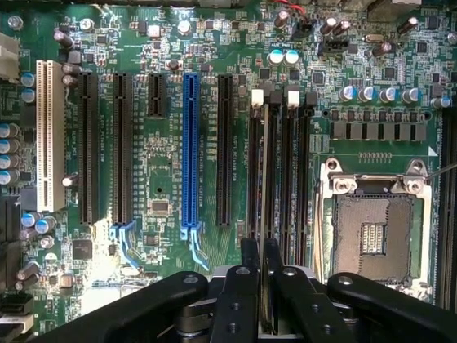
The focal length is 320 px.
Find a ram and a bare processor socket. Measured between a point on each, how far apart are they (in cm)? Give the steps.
Ram: at (263, 196), depth ≈ 19.5 cm
Bare processor socket: at (374, 233), depth ≈ 20.4 cm
Gap across the image ≈ 7.5 cm
Depth gap = 20.4 - 19.5 = 0.9 cm
Distance = √(gap across the image² + depth gap²) = √(7.5² + 0.9²) = 7.6 cm
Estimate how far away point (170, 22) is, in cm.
19.5
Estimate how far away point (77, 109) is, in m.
0.185
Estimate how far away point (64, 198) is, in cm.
19.2
